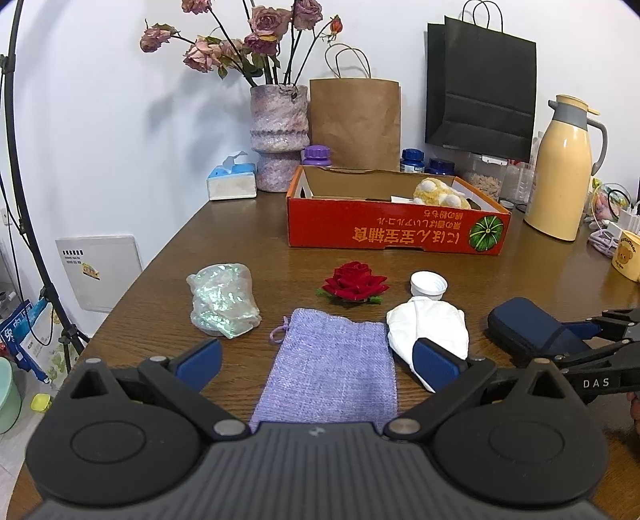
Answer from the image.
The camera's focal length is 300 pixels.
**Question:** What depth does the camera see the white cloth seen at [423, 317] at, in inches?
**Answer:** 10.1

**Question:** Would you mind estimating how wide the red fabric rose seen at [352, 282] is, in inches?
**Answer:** 2.0

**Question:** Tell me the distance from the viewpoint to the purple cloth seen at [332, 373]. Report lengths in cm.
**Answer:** 21.6

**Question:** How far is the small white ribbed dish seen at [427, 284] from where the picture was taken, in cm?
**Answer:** 30.6

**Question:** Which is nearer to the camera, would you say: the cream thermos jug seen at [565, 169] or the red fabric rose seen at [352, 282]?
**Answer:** red fabric rose

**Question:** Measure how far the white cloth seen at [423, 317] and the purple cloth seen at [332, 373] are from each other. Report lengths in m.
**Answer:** 0.101

